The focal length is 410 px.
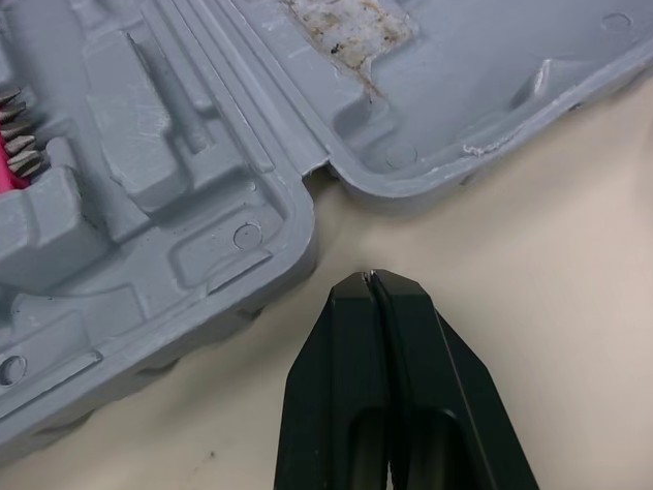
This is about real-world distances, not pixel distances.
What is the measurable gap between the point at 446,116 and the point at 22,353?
132mm

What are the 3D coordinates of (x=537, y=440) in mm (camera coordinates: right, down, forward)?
(46, 43, 88)

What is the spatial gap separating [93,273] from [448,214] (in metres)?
0.097

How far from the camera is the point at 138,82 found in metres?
0.118

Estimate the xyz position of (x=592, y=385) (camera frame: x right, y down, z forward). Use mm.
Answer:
(60, 32, 91)

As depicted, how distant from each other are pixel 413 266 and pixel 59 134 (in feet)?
0.378

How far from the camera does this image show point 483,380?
0.063m

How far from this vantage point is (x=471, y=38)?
0.131 metres

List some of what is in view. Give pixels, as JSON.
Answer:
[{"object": "hinge notch", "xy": [322, 173]}]

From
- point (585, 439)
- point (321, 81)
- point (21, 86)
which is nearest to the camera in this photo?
point (585, 439)

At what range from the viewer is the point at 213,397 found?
9.9cm

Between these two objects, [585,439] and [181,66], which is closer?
[585,439]

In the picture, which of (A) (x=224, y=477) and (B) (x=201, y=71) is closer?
(A) (x=224, y=477)

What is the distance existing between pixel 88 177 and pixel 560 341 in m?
0.135

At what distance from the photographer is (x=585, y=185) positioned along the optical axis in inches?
4.30

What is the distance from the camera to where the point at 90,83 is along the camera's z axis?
122mm

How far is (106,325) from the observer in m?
0.104

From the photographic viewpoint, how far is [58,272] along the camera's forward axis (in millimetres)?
107
